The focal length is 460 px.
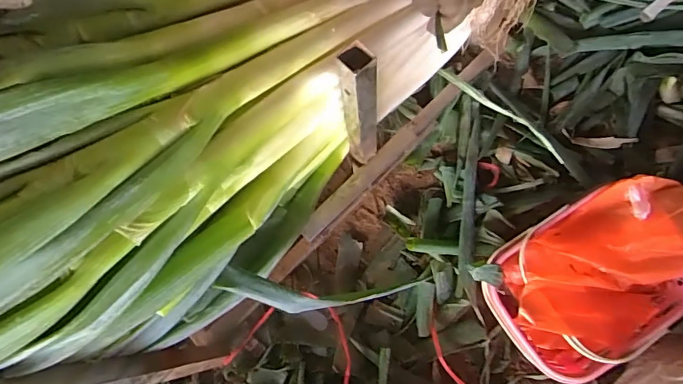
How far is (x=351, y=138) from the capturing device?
21.81 inches

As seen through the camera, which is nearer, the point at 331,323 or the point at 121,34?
the point at 121,34

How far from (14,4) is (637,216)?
2.315 ft

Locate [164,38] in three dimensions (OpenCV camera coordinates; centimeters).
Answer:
(-13.4, -11.6, 35.1)

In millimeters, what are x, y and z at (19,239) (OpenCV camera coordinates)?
(-189, 28, 276)

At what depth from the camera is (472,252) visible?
73.5 cm

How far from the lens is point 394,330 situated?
72.4 centimetres

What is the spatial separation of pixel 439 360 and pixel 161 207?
0.546 meters

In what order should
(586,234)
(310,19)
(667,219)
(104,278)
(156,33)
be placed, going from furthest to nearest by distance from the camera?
(586,234)
(667,219)
(310,19)
(156,33)
(104,278)

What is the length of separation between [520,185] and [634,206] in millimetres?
181

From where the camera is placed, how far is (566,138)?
2.571 ft

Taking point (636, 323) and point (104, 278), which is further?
point (636, 323)

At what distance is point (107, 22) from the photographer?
0.347m

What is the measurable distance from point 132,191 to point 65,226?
0.043 metres

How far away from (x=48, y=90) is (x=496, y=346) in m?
0.695

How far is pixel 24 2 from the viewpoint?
30.3cm

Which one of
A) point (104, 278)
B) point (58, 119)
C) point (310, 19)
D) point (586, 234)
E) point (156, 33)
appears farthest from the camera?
point (586, 234)

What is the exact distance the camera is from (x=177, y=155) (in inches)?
12.97

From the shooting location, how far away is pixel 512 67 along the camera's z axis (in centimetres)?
85.3

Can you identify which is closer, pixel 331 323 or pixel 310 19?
pixel 310 19

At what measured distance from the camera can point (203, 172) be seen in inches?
13.68

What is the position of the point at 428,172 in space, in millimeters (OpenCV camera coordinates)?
(156, -35, 826)

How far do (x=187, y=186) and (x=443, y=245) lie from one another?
499 mm
